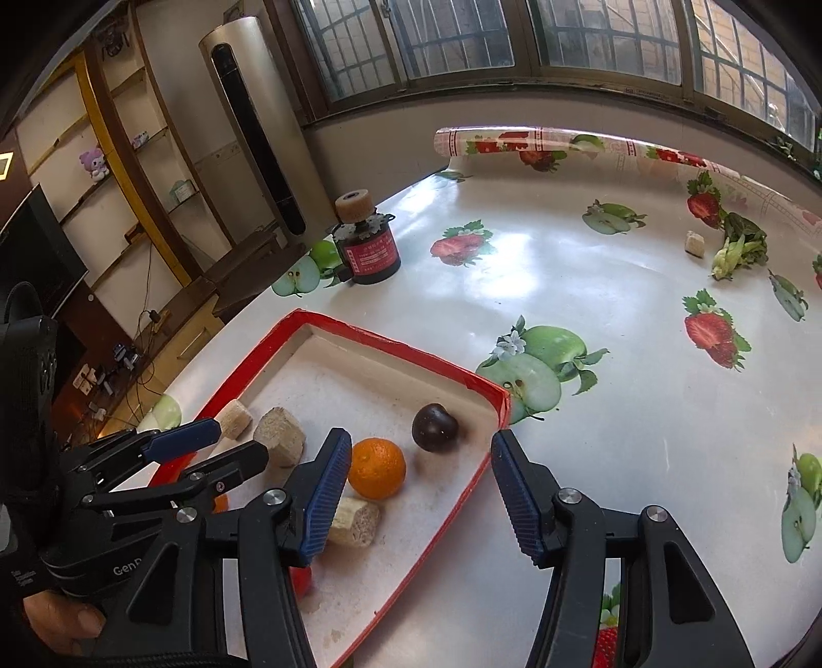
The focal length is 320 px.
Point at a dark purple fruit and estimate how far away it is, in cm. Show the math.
Location: (435, 430)
Edges: (417, 412), (448, 444)
Size in pixels = sqrt((448 - 417)^2 + (444 - 412)^2) = 45 px
True size: about 2.6 cm
Distance = focal length * true size / size in pixels = 320 * 2.6 / 45 = 18.5 cm
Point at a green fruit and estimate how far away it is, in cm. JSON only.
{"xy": [532, 384], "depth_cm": 20.1}
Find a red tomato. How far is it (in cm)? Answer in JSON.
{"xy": [301, 576], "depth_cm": 13.3}
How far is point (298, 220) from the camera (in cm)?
168.3
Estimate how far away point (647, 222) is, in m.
0.29
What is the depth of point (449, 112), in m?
1.06
